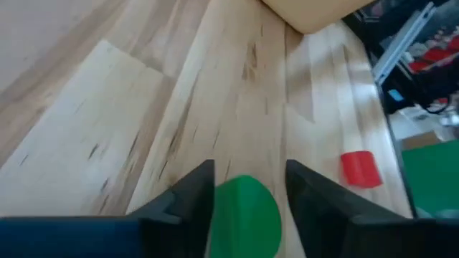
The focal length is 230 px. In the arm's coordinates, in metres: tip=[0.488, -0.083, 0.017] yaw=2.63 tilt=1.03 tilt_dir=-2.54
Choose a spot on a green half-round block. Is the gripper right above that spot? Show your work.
Green half-round block: at (246, 218)
Where the gripper would land: (221, 185)
Error right in the image ≈ -0.006 m (measured in the arm's xy plane; from this camera angle, the point appears right of the landing spot)
Error up in the image ≈ -0.022 m
Image right, in the arm's axes = (cos(yaw), sin(yaw)) = (cos(2.63), sin(2.63)) = (-0.872, 0.490)
Image up, in the arm's axes = (-sin(yaw), cos(yaw)) = (-0.490, -0.872)
Move = error right × image right + error up × image up = -0.006 × (-0.872, 0.490) + (-0.022) × (-0.490, -0.872) = (0.016, 0.016) m
Target = tip + move = (0.488, -0.083) + (0.016, 0.016) = (0.504, -0.067) m
Length of the move = √(0.016² + 0.016²) = 0.023 m
Lined up (within 0.02 m)? 0.023 ≥ 0.02, so no
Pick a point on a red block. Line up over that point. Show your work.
Red block: at (361, 172)
Where the gripper would land: (221, 185)
Error right in the image ≈ 0.142 m
Error up in the image ≈ 0.035 m
Image right, in the arm's axes = (cos(yaw), sin(yaw)) = (cos(2.63), sin(2.63)) = (-0.872, 0.490)
Image up, in the arm's axes = (-sin(yaw), cos(yaw)) = (-0.490, -0.872)
Move = error right × image right + error up × image up = 0.142 × (-0.872, 0.490) + 0.035 × (-0.490, -0.872) = (-0.141, 0.039) m
Target = tip + move = (0.488, -0.083) + (-0.141, 0.039) = (0.347, -0.044) m
Length of the move = √((-0.141)² + 0.039²) = 0.146 m
Already lined up (within 0.02 m)? 0.146 ≥ 0.02, so no
